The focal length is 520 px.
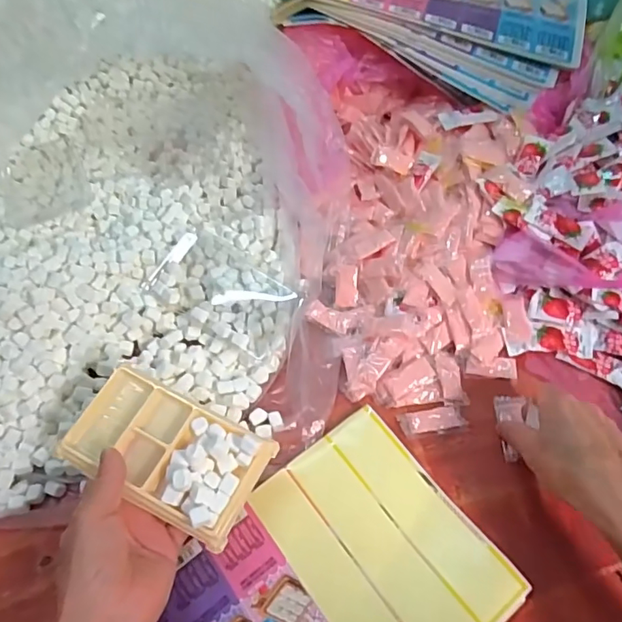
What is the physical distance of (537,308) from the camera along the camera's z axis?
0.464 metres

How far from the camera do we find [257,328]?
467mm

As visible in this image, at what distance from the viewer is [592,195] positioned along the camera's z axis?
1.549ft

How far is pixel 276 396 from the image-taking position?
45.6 cm

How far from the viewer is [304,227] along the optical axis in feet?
1.687

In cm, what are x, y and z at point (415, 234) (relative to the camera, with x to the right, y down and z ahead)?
(10.0, -7.4, 49.5)

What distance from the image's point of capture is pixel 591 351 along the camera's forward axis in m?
0.445

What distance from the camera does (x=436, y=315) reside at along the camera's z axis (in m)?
0.464

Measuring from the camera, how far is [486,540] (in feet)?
1.218

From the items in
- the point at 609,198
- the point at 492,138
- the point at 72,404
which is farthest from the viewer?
the point at 492,138

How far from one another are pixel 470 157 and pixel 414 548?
1.207 ft

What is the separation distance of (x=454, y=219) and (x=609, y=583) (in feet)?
1.041

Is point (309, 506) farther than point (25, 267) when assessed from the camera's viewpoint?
No

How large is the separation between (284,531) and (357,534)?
0.054 meters

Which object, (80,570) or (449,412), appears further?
(449,412)

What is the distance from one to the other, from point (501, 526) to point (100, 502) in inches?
11.09

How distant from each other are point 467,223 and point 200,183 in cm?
28.5

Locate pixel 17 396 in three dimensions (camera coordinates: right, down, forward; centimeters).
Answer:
(-23.7, 6.9, 41.6)

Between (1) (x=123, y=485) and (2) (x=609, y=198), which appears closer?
(1) (x=123, y=485)

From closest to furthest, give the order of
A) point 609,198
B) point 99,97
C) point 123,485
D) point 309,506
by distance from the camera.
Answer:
point 123,485
point 309,506
point 609,198
point 99,97

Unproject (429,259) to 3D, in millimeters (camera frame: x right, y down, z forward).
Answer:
(111, -48, 483)

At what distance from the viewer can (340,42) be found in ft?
1.865

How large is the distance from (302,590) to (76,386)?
0.244 m
